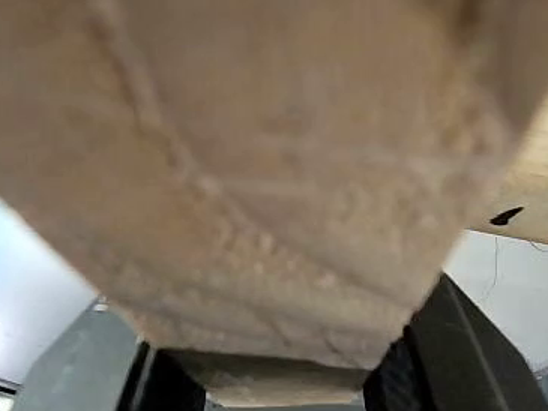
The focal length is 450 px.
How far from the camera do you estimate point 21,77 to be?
4.4cm

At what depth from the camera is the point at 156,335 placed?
0.206 feet

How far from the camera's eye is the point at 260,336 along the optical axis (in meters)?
0.06

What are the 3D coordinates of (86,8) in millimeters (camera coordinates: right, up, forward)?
(-17, 18, 41)

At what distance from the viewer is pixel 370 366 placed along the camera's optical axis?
0.221 feet

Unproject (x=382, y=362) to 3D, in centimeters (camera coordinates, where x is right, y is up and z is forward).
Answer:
(1.6, -2.3, 6.7)

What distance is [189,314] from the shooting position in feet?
0.20

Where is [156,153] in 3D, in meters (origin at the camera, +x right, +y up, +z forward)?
(-0.012, 0.005, 0.048)

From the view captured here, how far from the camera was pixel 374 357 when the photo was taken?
0.07 metres

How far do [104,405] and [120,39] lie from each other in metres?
0.04

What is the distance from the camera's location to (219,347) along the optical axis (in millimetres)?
64

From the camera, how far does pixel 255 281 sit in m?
0.06

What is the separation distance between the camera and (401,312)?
0.06m
